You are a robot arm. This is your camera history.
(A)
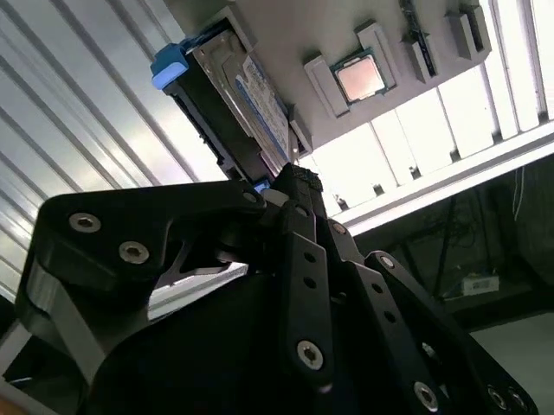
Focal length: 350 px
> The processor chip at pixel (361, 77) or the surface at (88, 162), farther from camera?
the surface at (88, 162)
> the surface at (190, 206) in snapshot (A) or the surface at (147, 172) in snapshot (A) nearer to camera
the surface at (190, 206) in snapshot (A)
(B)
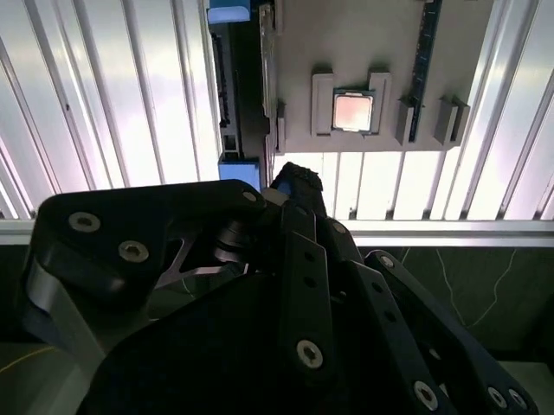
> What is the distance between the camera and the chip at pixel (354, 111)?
29.7 cm
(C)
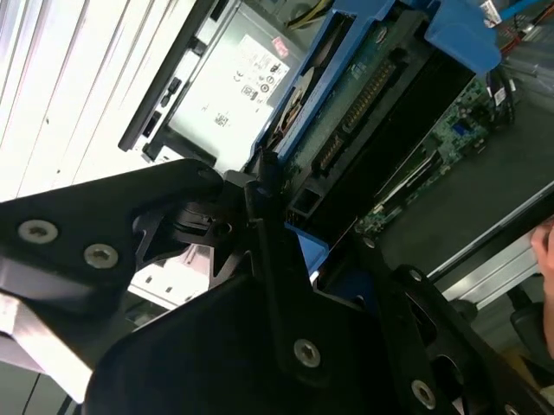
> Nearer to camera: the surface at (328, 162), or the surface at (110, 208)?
the surface at (110, 208)
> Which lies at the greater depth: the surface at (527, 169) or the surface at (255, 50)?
the surface at (527, 169)
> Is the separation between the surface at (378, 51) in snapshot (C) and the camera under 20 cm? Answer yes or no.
yes
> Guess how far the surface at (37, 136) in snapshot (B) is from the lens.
33.9 cm
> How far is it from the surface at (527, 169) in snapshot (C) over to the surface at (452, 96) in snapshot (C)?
33.1 cm
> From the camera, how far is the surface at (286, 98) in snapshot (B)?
30.1 cm
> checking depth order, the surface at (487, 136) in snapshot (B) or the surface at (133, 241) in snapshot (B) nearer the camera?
the surface at (133, 241) in snapshot (B)
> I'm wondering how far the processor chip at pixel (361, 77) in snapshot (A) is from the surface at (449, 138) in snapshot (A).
11.5 cm
